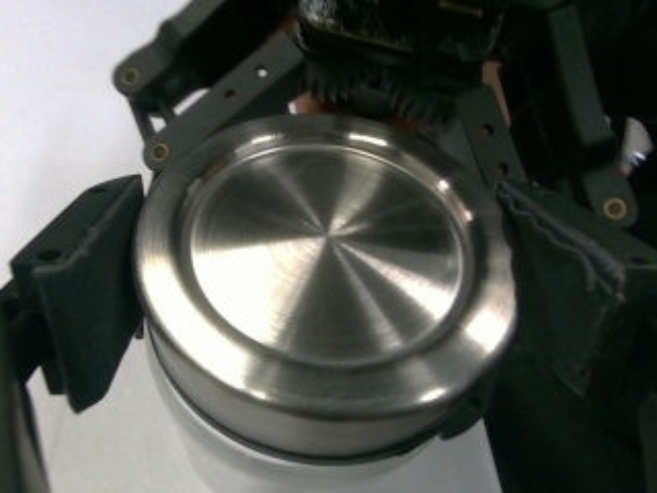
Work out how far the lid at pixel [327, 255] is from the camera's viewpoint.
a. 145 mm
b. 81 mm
b.
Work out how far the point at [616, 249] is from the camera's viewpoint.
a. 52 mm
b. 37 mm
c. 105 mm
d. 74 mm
d.
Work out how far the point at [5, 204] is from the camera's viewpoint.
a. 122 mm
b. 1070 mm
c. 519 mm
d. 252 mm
d.
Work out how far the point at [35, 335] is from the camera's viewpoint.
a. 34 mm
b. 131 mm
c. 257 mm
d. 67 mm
d.
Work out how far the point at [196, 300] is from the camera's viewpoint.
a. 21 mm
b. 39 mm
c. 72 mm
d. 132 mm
c.
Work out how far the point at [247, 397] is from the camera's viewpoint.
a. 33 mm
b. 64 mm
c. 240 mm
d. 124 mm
b.
